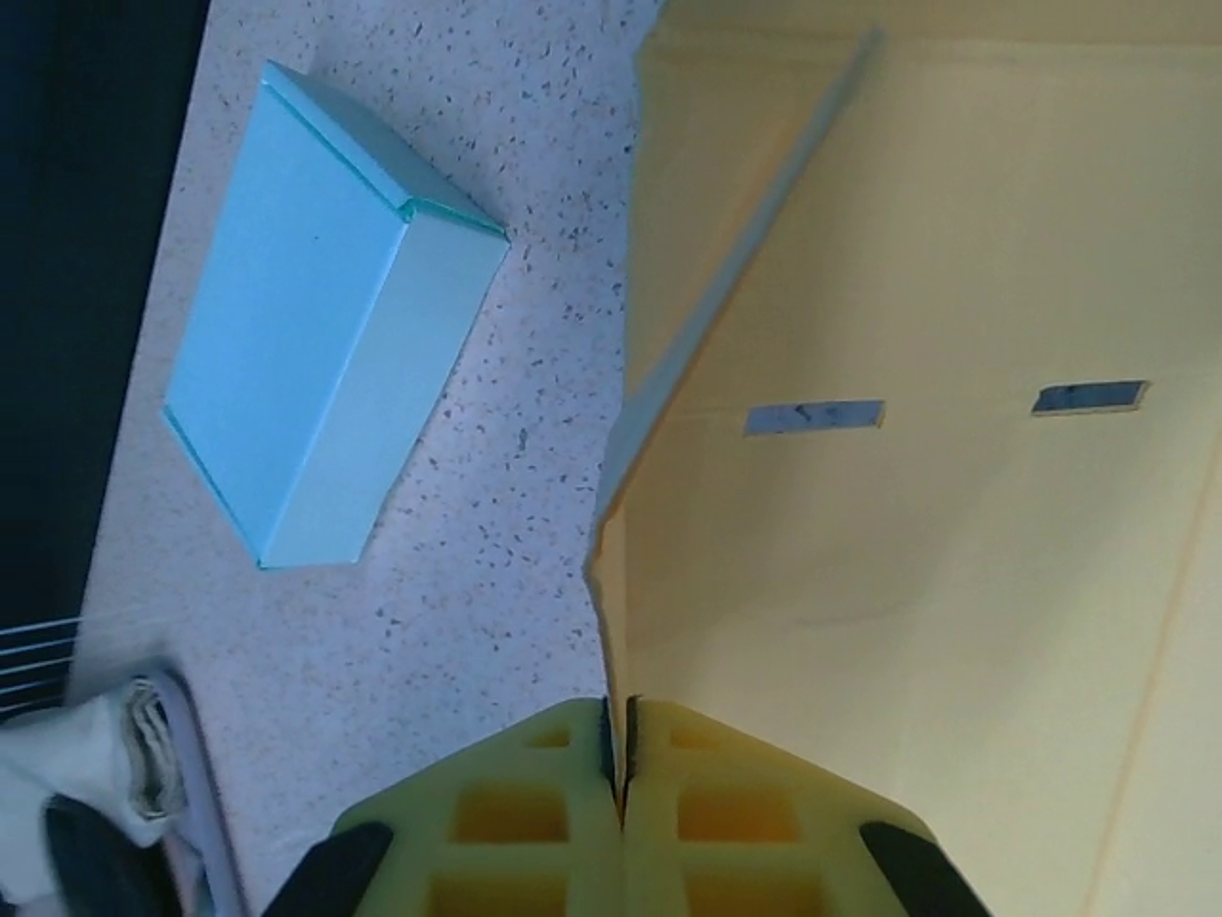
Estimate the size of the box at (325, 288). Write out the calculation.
Actual span ≈ 15.4 cm
Opposite edges: (225, 507), (396, 135)
Apparent span = √((396 − 225)² + (507 − 135)²) = 409 px
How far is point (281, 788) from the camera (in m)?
0.36
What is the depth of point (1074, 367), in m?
0.16
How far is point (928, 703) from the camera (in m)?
0.18
